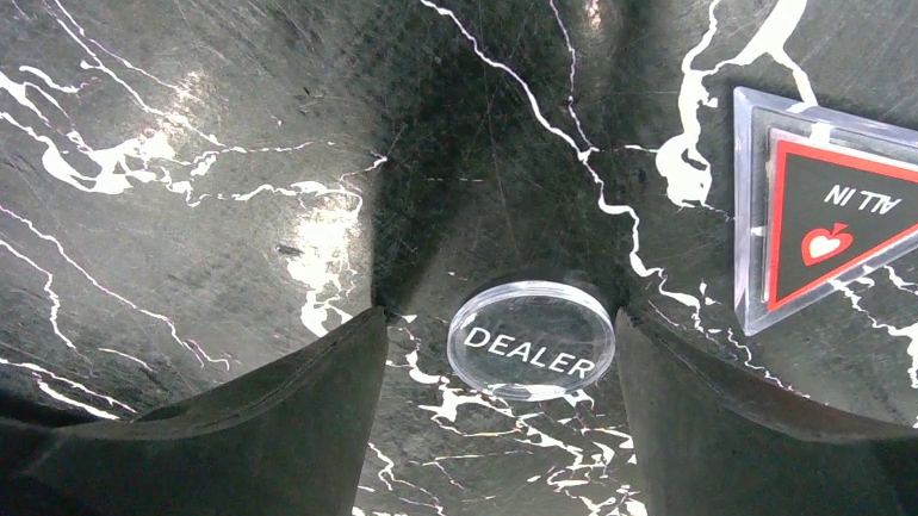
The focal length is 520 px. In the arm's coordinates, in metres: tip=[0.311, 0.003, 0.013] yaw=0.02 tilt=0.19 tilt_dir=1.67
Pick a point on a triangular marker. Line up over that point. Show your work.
Triangular marker: pixel (857, 187)
Where the gripper would land: (479, 314)
Offset right in the image ≈ 0.084 m
Offset up in the image ≈ 0.048 m
Image right, in the arm's axes = (cos(yaw), sin(yaw)) = (cos(0.02), sin(0.02)) = (1.000, 0.020)
Image up, in the arm's axes = (-sin(yaw), cos(yaw)) = (-0.020, 1.000)
Move = offset right × image right + offset up × image up = 0.084 × (1.000, 0.020) + 0.048 × (-0.020, 1.000) = (0.083, 0.050) m
Goal = tip + move = (0.311, 0.003) + (0.083, 0.050) = (0.394, 0.053) m
Length of the move = √(0.083² + 0.050²) = 0.097 m
Lined up before moving (within 0.02 m)? 0.097 ≥ 0.02, so no
